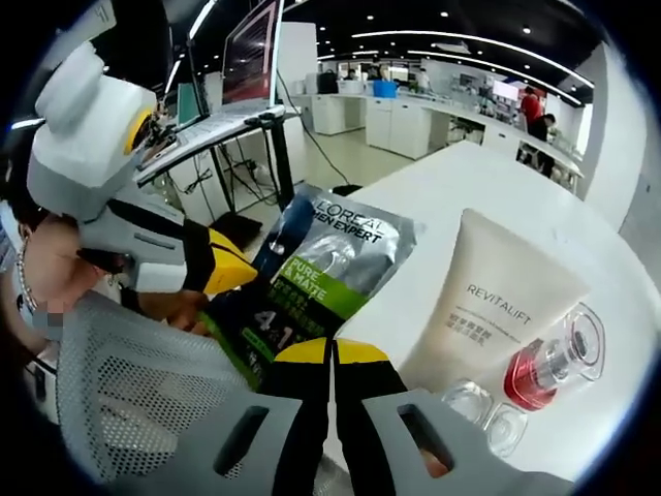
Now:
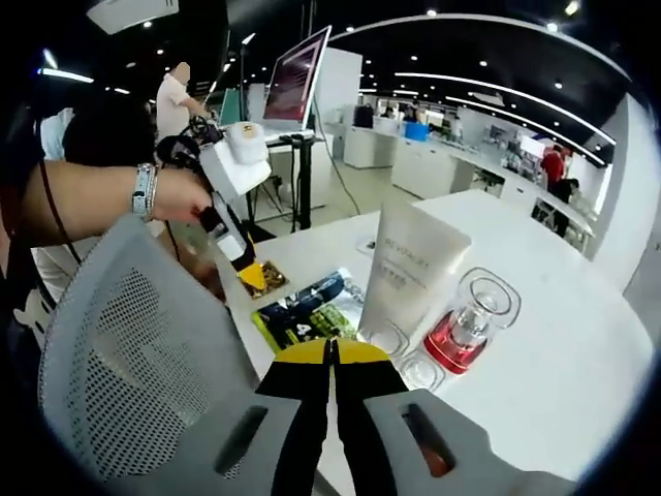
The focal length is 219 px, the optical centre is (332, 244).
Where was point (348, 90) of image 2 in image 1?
[306, 60]
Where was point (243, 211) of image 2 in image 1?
[221, 204]
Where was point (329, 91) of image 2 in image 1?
[288, 64]
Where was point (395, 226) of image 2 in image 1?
[480, 266]
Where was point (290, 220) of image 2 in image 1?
[274, 203]
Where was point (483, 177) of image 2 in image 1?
[460, 125]
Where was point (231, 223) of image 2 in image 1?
moved
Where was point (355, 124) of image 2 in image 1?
[320, 92]
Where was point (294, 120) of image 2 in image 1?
[258, 98]
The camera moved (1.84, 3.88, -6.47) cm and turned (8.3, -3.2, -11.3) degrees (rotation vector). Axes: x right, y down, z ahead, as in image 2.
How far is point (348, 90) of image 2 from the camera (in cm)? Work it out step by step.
Same point in image 1: (306, 60)
Lens distortion: too large to triangulate
Estimated depth ~ 350.5 cm
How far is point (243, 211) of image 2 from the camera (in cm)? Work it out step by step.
Same point in image 1: (221, 204)
Lens distortion: too large to triangulate
Estimated depth ~ 166.9 cm
